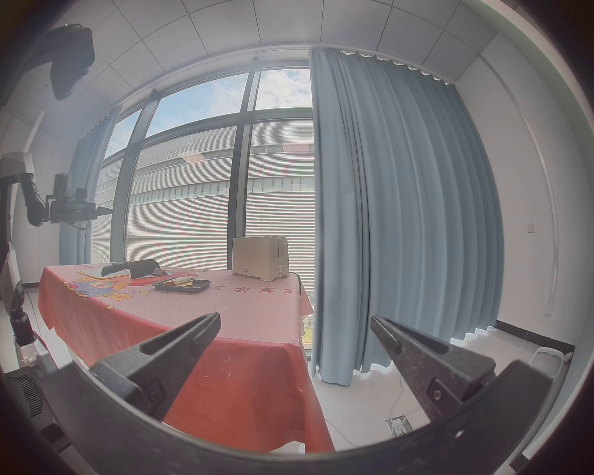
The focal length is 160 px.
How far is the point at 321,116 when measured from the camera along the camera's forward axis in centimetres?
93.6

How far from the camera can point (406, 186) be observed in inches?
36.19

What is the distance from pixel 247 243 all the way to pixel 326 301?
54.9 centimetres

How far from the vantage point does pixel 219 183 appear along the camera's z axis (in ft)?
3.772

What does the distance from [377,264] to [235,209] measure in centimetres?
97.1

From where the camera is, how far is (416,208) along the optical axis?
91.6 centimetres

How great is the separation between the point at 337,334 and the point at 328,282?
0.315 meters

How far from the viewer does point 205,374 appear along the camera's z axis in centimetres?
17.0

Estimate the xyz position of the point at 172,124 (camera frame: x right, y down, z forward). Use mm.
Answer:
(-1310, -1202, 1212)

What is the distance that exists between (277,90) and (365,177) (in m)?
1.189

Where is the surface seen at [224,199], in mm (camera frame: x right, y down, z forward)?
(-543, -290, 1142)

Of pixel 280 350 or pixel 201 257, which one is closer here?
pixel 280 350

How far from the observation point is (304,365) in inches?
6.90

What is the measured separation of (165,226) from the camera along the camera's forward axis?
116.6cm

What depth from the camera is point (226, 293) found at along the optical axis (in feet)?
1.292

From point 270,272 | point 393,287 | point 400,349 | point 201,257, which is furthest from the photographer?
point 201,257

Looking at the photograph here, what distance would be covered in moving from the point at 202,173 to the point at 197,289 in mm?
1155

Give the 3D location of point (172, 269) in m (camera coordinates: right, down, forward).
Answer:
(-0.617, 0.157, 0.678)

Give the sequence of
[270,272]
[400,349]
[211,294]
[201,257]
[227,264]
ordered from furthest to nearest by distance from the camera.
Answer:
1. [201,257]
2. [227,264]
3. [270,272]
4. [211,294]
5. [400,349]

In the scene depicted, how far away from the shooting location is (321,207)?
91.7 centimetres

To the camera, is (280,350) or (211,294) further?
(211,294)

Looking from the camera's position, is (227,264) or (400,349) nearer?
(400,349)

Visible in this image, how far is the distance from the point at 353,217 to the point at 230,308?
0.747m
